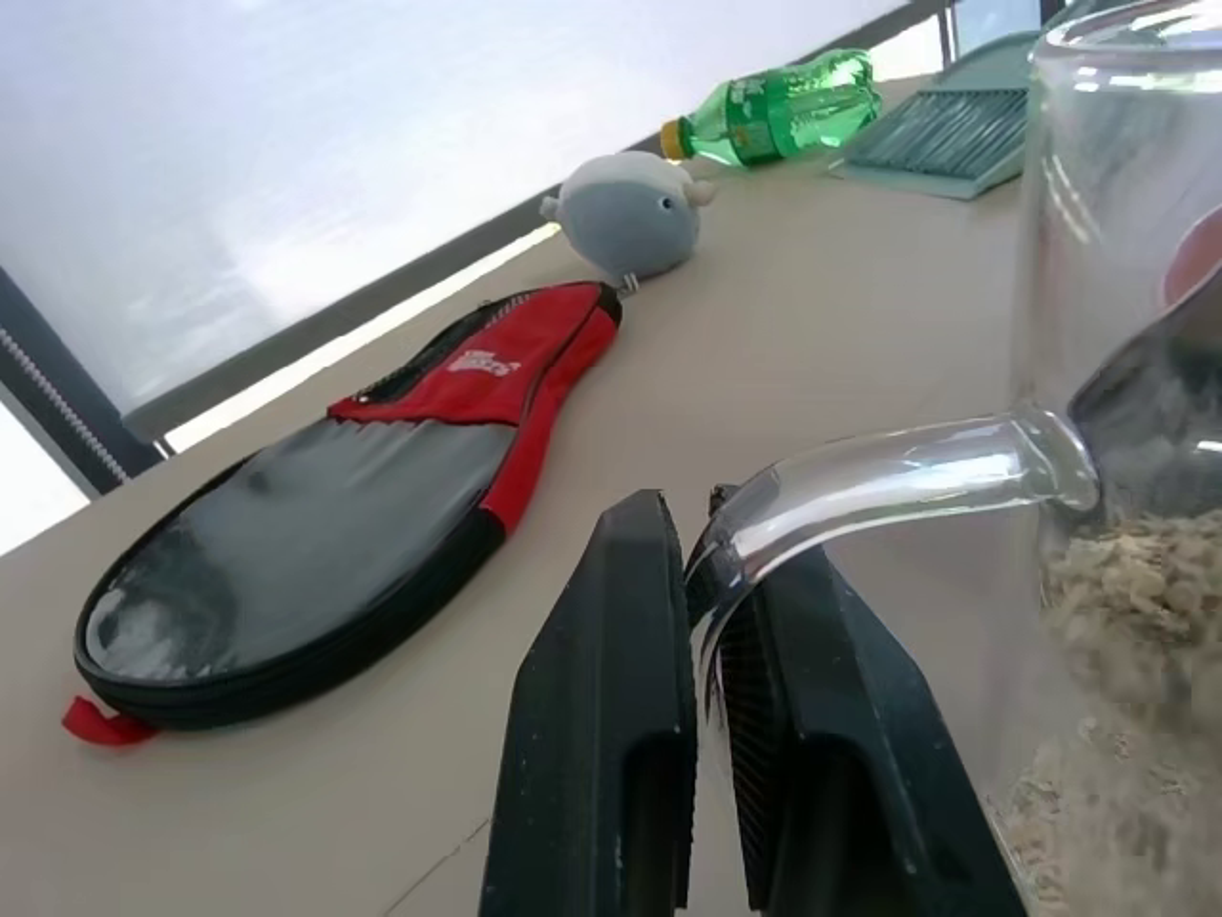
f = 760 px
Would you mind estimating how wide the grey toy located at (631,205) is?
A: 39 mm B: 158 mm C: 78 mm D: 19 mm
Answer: C
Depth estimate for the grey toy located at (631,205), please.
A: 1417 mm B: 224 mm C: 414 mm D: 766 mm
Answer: C
